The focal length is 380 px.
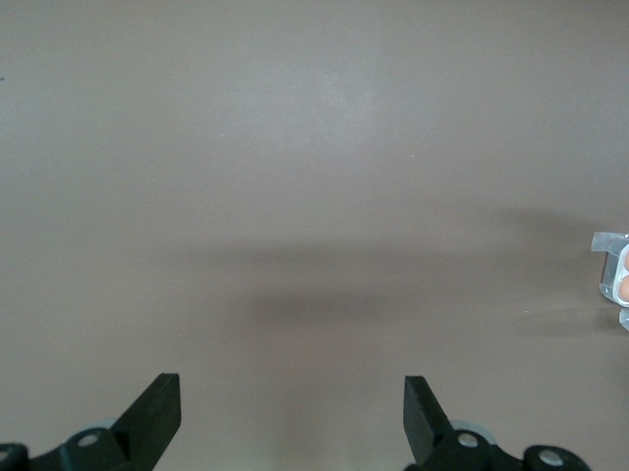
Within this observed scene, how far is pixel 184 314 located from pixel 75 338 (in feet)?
0.60

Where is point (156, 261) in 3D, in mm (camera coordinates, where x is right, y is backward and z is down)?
(-246, -582, 33)

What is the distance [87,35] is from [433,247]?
0.58 metres

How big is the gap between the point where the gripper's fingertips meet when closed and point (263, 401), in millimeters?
515

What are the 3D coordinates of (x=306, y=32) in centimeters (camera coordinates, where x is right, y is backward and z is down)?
(-1.6, -51.9, -28.4)

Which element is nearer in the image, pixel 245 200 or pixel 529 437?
pixel 245 200

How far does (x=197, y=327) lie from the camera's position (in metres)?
0.60

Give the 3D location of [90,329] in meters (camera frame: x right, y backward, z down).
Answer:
(-0.362, -0.603, 0.143)

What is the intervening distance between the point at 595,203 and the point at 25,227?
2.820 ft

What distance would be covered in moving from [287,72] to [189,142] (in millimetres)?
172

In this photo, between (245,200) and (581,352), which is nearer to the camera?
(245,200)

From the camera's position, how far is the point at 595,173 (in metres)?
0.56

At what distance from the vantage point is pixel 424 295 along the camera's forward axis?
59.5 centimetres

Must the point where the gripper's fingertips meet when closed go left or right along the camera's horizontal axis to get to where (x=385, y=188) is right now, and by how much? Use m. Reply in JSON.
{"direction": "right", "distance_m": 0.111}

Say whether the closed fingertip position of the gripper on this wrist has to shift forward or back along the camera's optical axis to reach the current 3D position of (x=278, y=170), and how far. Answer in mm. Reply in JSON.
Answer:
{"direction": "forward", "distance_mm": 392}

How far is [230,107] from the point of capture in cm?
53.8

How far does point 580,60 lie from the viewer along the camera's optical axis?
528 millimetres

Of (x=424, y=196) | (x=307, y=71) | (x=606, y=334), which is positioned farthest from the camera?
(x=606, y=334)

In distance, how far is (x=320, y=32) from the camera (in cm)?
51.9

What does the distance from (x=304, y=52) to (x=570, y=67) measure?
0.37 m

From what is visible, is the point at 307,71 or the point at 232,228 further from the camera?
the point at 232,228

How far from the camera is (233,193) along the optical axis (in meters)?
0.56

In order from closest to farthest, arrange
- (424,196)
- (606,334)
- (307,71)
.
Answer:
1. (307,71)
2. (424,196)
3. (606,334)

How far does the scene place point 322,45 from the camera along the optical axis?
52.3cm

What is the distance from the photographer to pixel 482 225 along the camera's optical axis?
1.882ft

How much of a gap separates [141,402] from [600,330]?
711 mm

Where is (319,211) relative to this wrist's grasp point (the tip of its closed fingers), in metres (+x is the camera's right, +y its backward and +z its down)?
(0.014, -0.404, -0.104)
